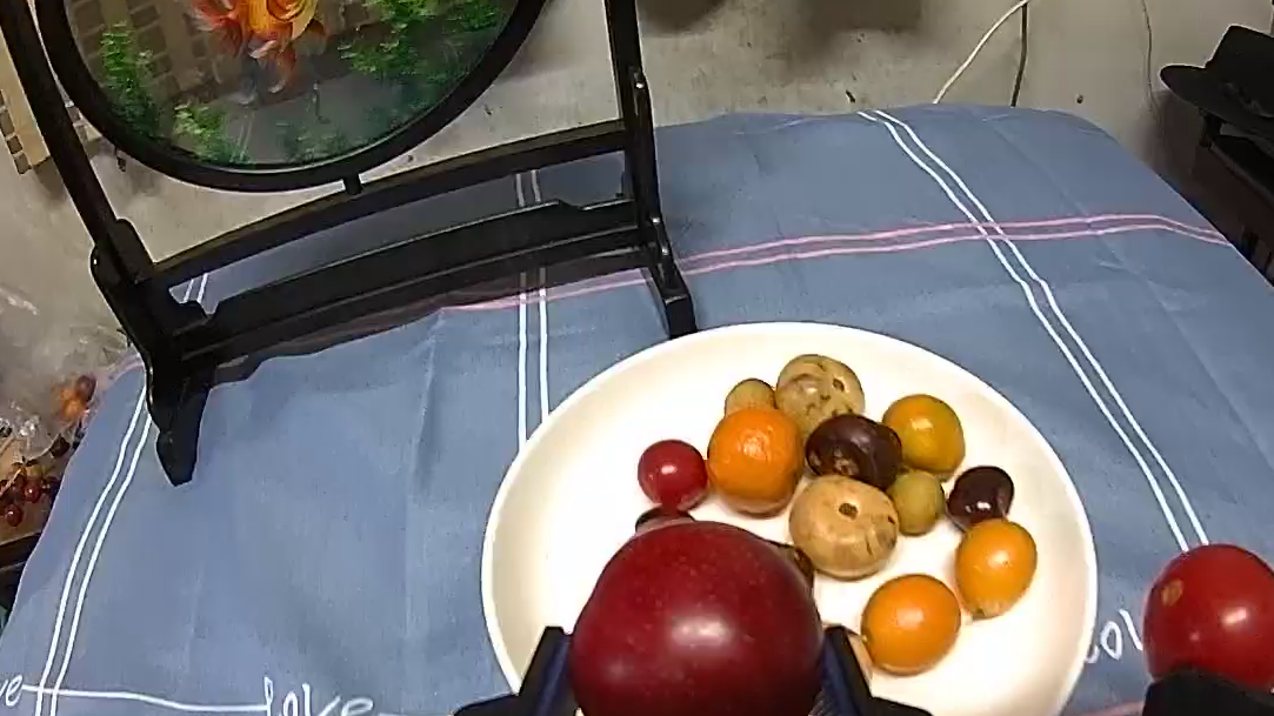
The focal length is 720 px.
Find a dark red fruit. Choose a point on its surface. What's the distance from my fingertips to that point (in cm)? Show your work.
Where the fingertips would meet: pixel (688, 646), depth: about 13.1 cm
Dark red fruit: pixel (700, 628), depth: about 9.9 cm
Ahead = object depth - fingertip depth = 9.9 - 13.1 = -3.2 cm
Right of the fingertips: about 0.2 cm
Down from the fingertips: about -1.1 cm
Total distance = sqrt(ahead^2 + right^2 + down^2) = sqrt((-3.2)^2 + 0.2^2 + (-1.1)^2) = 3.4 cm
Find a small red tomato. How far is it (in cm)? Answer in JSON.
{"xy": [1216, 613], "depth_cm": 9.5}
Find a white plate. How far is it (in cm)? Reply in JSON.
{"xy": [569, 501], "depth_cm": 32.6}
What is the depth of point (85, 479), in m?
0.372
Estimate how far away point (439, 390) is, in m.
0.402
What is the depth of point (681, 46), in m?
0.941
